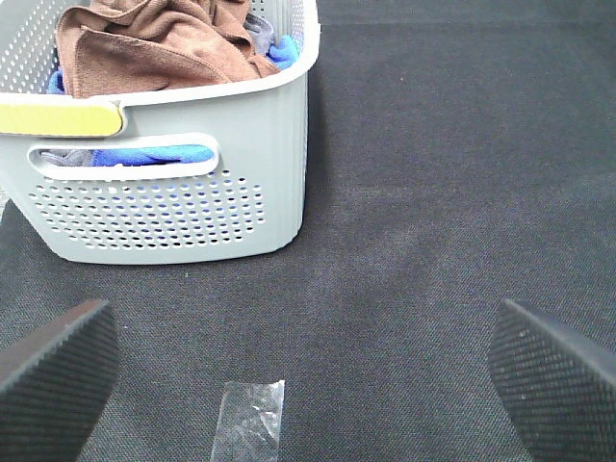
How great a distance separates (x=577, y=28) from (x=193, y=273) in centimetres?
61.7

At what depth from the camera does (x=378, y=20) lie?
27.26 inches

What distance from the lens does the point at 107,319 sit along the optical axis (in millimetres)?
114

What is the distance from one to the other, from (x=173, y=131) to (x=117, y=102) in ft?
0.118

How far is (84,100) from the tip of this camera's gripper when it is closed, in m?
0.220

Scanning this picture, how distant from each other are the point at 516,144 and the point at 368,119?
0.162 meters

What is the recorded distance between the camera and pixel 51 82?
464mm

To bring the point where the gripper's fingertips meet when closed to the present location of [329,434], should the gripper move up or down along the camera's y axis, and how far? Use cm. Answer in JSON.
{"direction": "down", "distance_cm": 12.5}

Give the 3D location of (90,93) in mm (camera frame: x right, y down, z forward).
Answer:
(-197, -107, 439)

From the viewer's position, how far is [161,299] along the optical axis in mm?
405

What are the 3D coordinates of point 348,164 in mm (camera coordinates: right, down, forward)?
(46, -49, 504)

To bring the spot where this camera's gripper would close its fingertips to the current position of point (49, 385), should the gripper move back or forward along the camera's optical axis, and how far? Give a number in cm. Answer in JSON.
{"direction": "back", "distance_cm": 3.0}

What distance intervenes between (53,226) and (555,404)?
1.231 ft

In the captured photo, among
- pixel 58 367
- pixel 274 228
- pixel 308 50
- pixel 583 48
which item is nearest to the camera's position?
pixel 58 367

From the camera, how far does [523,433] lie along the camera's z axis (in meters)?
0.108

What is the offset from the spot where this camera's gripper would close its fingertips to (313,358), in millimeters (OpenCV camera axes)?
(6, 83, 248)

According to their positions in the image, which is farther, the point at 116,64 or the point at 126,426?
the point at 116,64

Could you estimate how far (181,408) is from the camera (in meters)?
0.347

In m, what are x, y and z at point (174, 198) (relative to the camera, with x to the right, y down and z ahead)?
(-0.097, -0.008, 0.350)

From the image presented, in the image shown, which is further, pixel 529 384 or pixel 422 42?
pixel 422 42

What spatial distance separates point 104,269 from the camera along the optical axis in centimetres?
42.6

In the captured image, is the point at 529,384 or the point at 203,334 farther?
the point at 203,334

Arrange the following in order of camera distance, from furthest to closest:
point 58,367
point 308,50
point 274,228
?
point 274,228, point 308,50, point 58,367

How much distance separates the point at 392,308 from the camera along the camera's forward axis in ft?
1.294

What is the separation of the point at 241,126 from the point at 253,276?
0.528 feet

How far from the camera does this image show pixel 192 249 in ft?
1.335

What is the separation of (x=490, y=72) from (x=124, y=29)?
0.433 m
